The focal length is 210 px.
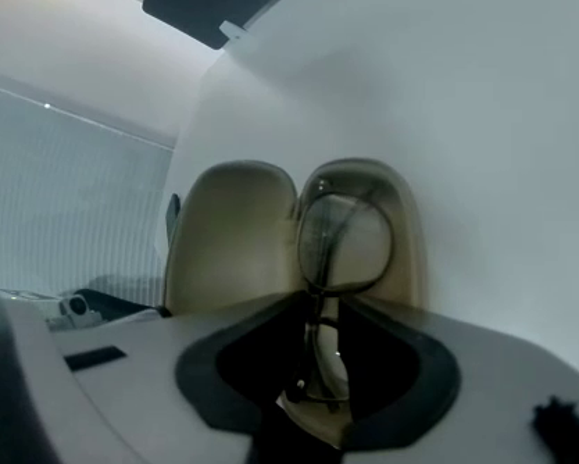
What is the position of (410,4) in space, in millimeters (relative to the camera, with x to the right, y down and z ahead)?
(94, -184, 91)

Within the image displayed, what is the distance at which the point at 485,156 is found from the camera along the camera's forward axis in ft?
0.237

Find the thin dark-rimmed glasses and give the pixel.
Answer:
(343, 241)

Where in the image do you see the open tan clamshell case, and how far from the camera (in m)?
(225, 241), 0.142 m

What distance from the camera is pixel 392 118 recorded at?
4.37 inches

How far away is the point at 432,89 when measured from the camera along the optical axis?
0.090m

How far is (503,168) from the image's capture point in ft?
0.217

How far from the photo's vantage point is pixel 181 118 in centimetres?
65.6

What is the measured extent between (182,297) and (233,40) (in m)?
0.565

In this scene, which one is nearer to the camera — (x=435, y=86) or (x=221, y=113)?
(x=435, y=86)

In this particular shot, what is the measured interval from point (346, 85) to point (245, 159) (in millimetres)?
153

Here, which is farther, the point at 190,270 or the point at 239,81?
the point at 239,81

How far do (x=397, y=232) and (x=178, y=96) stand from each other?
0.837 metres

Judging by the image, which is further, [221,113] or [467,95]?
[221,113]

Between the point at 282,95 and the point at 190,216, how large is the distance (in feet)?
0.550

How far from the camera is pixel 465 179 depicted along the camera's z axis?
3.18 inches

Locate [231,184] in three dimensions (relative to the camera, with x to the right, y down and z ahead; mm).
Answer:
(-39, -31, 136)

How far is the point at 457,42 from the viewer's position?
7.2 cm

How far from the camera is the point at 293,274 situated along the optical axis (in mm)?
136
